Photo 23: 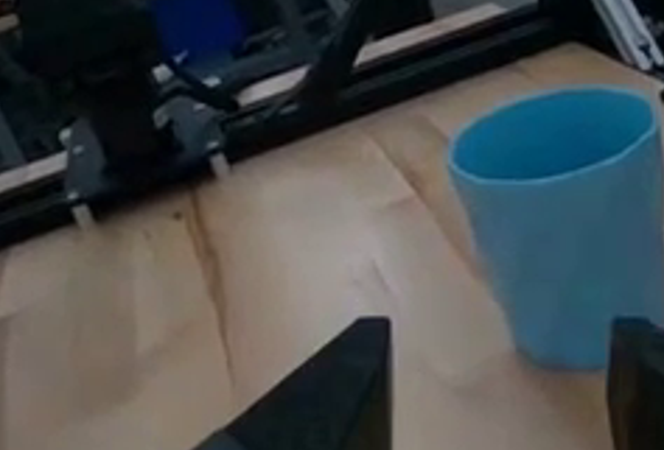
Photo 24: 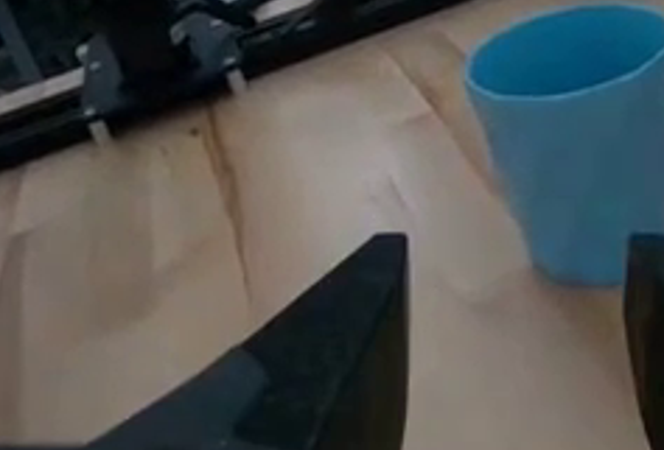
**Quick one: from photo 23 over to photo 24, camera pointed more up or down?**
Down.

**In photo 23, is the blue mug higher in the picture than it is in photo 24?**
No.

